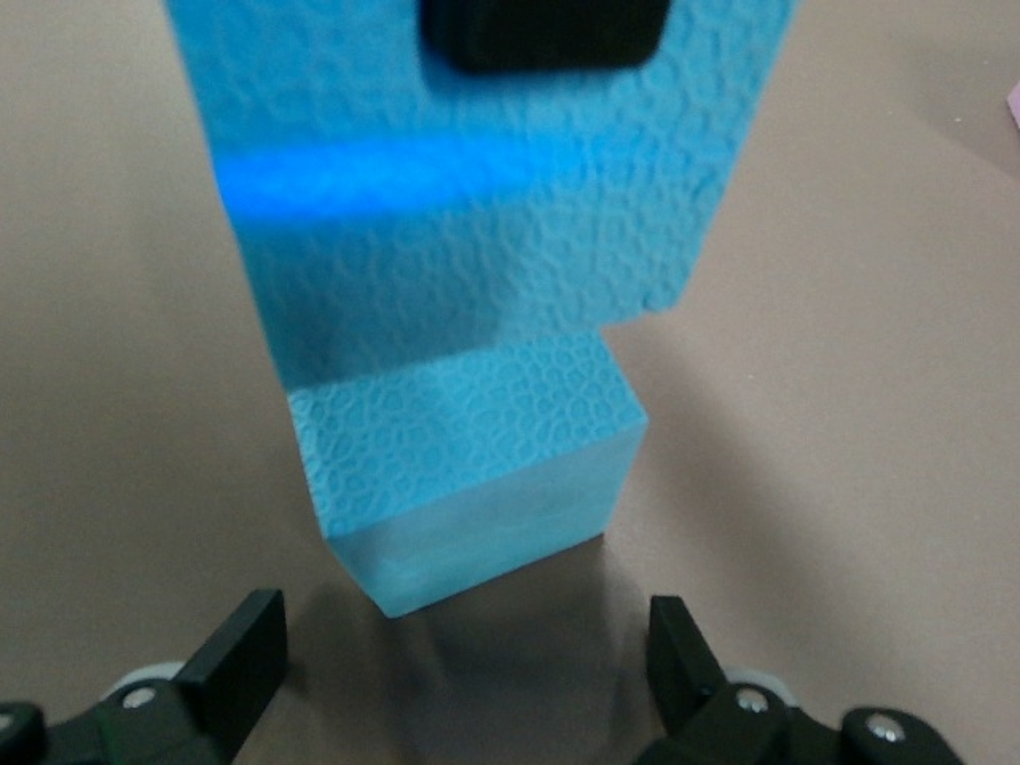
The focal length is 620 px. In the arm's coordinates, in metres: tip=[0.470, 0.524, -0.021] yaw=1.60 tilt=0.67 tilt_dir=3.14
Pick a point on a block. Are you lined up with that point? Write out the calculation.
Block: at (462, 469)
Spot straight below the gripper: (473, 609)
Offset right in the picture ≈ 0.001 m
Offset up in the picture ≈ 0.008 m
Picture right, in the arm's axes = (cos(yaw), sin(yaw)) = (cos(1.60), sin(1.60)) = (-0.029, 1.000)
Picture up, in the arm's axes = (-sin(yaw), cos(yaw)) = (-1.000, -0.029)
Move = offset right · picture right + offset up · picture up = 0.001 · (-0.029, 1.000) + 0.008 · (-1.000, -0.029) = (-0.008, 0.001) m
New position = tip + move = (0.470, 0.524) + (-0.008, 0.001) = (0.462, 0.525) m
Distance to move = √((-0.008)² + 0.001²) = 0.008 m
Lined up (within 0.02 m)? 0.008 < 0.02, so yes
